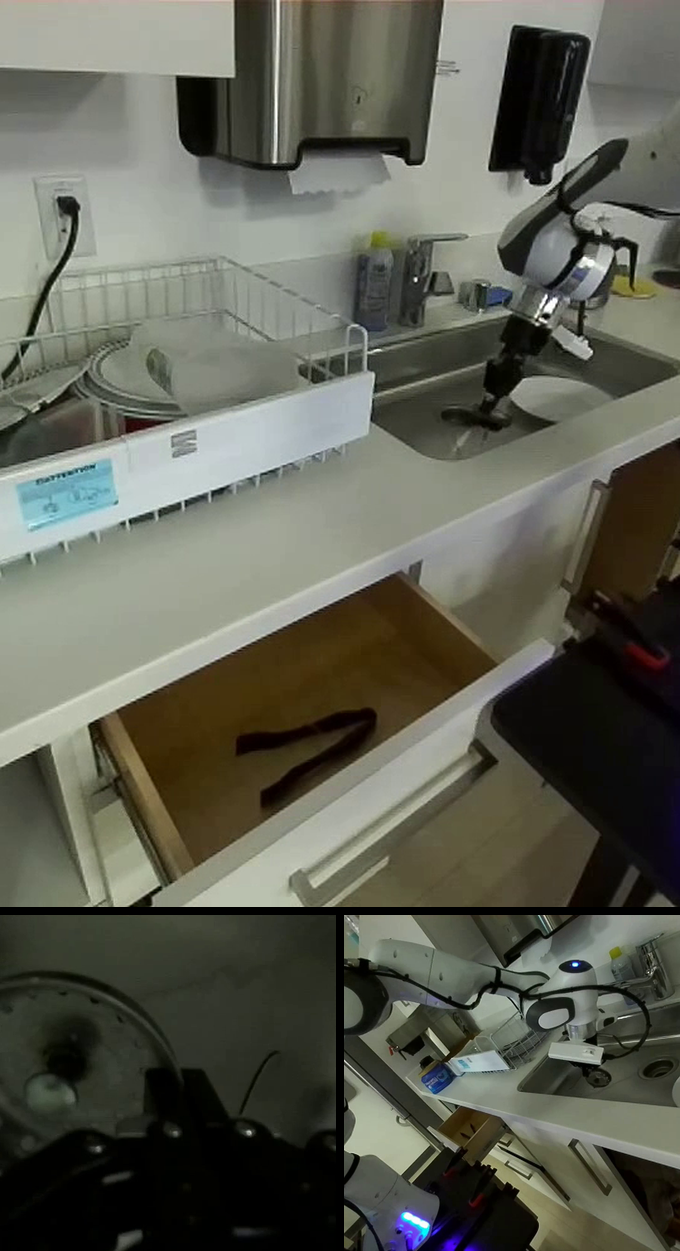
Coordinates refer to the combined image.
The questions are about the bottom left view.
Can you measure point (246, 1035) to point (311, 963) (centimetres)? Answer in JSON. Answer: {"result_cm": 5.5}
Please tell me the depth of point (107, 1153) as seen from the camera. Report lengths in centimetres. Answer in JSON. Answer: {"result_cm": 11.9}
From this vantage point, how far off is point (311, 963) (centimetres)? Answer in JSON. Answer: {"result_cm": 33.3}
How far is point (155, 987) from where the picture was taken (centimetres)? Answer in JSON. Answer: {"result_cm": 28.6}
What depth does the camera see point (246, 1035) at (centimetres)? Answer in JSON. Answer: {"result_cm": 33.7}
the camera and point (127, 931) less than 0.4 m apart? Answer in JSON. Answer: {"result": true}
